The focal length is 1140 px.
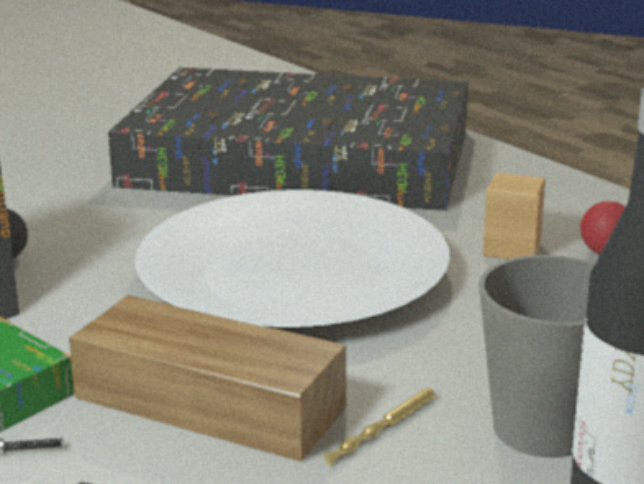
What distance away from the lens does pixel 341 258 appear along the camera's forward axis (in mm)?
869

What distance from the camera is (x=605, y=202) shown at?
865mm

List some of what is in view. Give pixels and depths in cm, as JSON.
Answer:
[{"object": "cup", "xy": [535, 350], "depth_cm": 60.6}]

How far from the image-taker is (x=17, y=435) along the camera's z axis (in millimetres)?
669

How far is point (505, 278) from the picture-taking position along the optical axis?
66.2 centimetres

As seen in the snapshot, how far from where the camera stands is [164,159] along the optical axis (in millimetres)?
990

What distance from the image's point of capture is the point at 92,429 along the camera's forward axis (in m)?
0.674

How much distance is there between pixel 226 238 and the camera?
0.896 m

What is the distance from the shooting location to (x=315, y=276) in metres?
0.842
